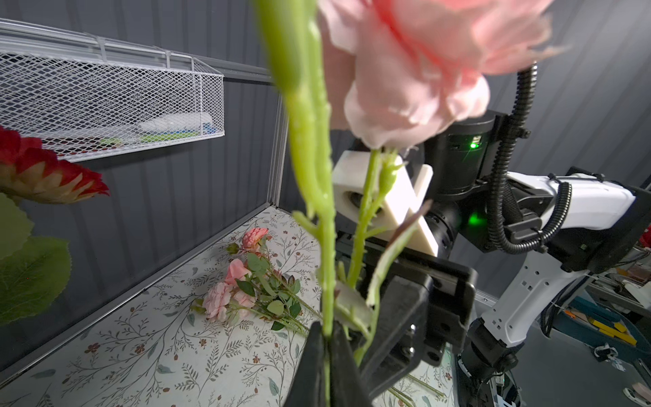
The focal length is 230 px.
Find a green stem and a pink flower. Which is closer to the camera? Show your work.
Green stem: at (367, 214), depth ≈ 9.3 cm
Pink flower: at (218, 297), depth ≈ 46.9 cm
Comparison: 9.3 < 46.9
Closer to the camera: green stem
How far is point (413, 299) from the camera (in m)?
0.13
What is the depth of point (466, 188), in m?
0.18
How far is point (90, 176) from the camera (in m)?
0.20
